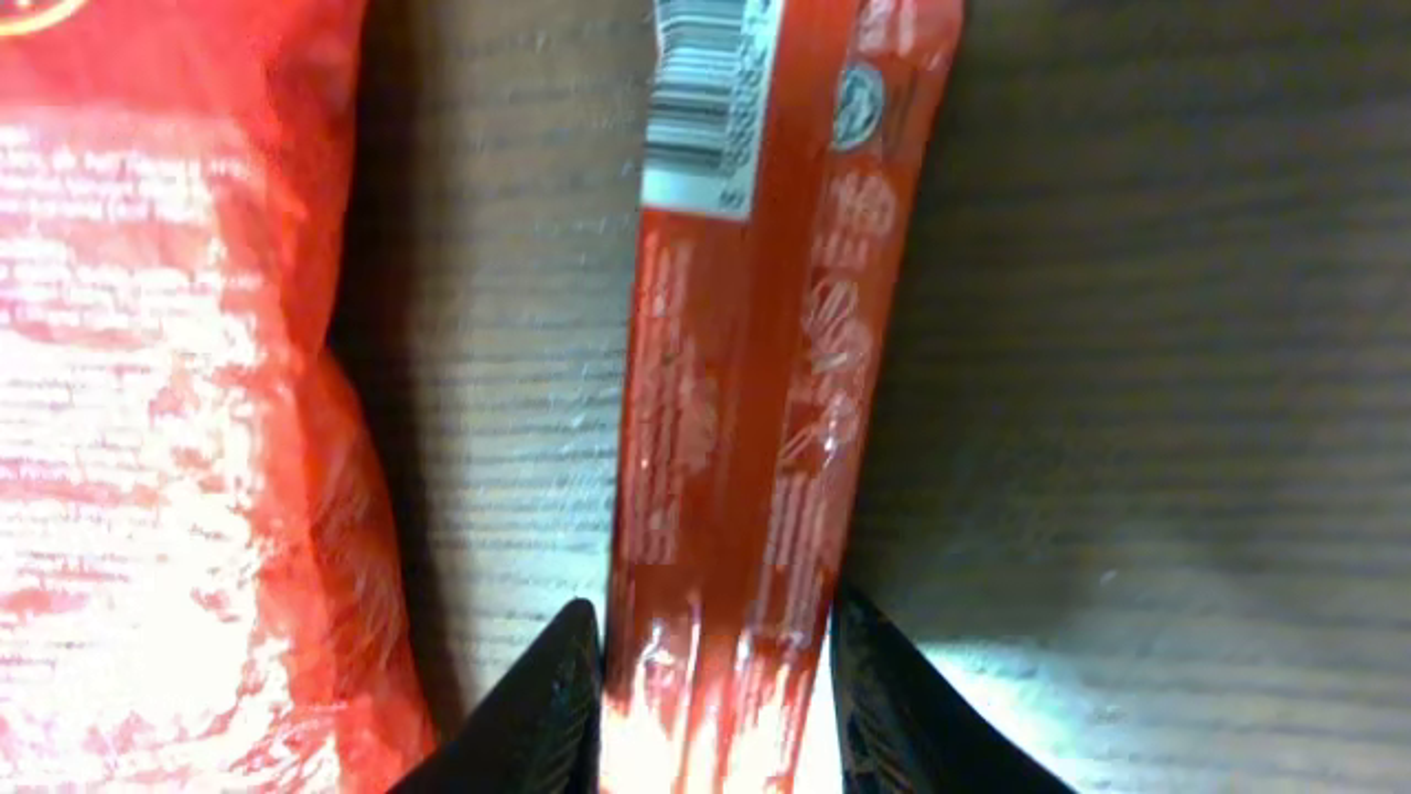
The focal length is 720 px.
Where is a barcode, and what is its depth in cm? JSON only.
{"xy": [717, 34], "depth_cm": 6.8}
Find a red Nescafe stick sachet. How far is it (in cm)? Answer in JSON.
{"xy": [801, 80], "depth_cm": 6.9}
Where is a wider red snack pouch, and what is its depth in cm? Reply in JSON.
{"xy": [208, 673], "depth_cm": 8.2}
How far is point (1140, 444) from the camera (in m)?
0.08
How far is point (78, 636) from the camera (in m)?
0.08
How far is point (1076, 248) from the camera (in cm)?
7.8
